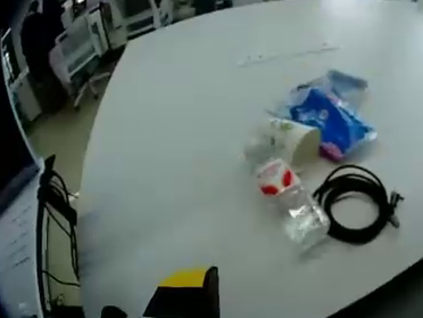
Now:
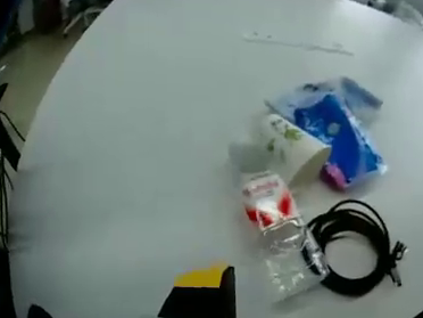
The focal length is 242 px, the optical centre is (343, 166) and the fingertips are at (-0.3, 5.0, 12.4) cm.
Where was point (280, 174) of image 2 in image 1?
[282, 158]
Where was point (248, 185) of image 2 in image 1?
[258, 171]
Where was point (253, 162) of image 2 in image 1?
[261, 156]
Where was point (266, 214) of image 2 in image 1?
[273, 188]
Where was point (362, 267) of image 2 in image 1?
[365, 218]
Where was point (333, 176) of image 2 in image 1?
[330, 151]
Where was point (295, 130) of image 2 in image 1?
[287, 123]
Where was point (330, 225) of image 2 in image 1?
[333, 190]
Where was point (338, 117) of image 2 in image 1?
[325, 104]
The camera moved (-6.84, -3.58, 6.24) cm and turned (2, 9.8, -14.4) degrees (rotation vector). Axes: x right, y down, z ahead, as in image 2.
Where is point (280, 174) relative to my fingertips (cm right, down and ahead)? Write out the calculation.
Match in image 1: (282, 158)
Lens distortion: small
Without the rotation = (282, 158) rotated by (-2, -9.8, 14.4) degrees = (239, 145)
Shift in x = 239 - 280 = -41 px
Pixels from centre = 239 - 343 = -104 px
Depth = (focal length · move right - pixels from centre · move ahead) / shift = (242 · (-6.84) - (-104) · 6.24) / (-41) = (-1655.28 - (-648.96)) / (-41) = -1006.32 / (-41) = 24.5 cm
Right of the camera ≈ -6.6 cm
Down from the camera ≈ 0.9 cm
From the fingertips = (right, down, depth) - fingertips = (-6.6, 0.9, 24.5) - (-0.3, 5.0, 12.4) = (-6.3, -4.1, 12.1) cm
Would the fingertips close on that exact spot? no
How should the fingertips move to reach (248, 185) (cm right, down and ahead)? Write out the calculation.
Match in image 1: (258, 171)
Lens distortion: small
Without the rotation = (258, 171) rotated by (-2, -9.8, 14.4) degrees = (209, 152)
Shift in x = 209 - 248 = -39 px
Pixels from centre = 209 - 343 = -134 px
Depth = (focal length · move right - pixels from centre · move ahead) / shift = (242 · (-6.84) - (-134) · 6.24) / (-39) = (-1655.28 - (-836.16)) / (-39) = -819.12 / (-39) = 21.0 cm
Right of the camera ≈ -8.8 cm
Down from the camera ≈ 1.8 cm
From the fingertips = (right, down, depth) - fingertips = (-8.8, 1.8, 21.0) - (-0.3, 5.0, 12.4) = (-8.5, -3.2, 8.6) cm
Would the fingertips close on that exact spot? no
